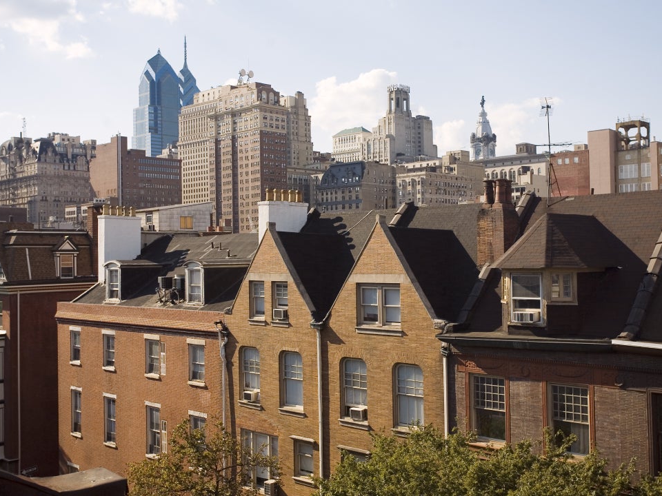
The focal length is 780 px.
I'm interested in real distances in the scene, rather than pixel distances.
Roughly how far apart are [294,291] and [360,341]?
12.5 feet

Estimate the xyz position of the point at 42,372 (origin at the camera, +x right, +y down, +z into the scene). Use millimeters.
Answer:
(-17191, 7419, 46609)

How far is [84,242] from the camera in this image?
4886 centimetres

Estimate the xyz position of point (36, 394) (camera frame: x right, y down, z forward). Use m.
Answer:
(-17.47, 8.71, 46.49)

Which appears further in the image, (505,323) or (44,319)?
(44,319)

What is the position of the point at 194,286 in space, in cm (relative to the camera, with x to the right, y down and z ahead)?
(-642, 183, 3660)

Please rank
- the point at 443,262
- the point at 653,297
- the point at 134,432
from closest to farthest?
the point at 653,297 < the point at 443,262 < the point at 134,432

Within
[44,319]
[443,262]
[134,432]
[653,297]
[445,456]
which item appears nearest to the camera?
[445,456]

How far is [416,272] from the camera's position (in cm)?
2736

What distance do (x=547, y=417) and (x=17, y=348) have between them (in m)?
33.3

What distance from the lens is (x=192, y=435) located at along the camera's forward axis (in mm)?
26809

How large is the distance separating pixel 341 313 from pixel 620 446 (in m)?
11.0

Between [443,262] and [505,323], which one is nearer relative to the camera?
[505,323]

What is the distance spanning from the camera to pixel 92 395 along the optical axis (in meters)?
41.5

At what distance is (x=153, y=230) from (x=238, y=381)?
26.3 m

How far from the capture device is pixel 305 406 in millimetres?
30127

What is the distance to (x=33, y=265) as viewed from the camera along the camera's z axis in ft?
152

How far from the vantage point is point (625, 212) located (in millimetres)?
26243

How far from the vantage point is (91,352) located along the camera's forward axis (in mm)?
41415

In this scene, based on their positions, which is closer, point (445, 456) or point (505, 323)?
point (445, 456)

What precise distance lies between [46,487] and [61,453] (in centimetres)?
2943

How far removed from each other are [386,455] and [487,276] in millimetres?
9036

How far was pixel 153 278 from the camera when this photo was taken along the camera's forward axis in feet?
137
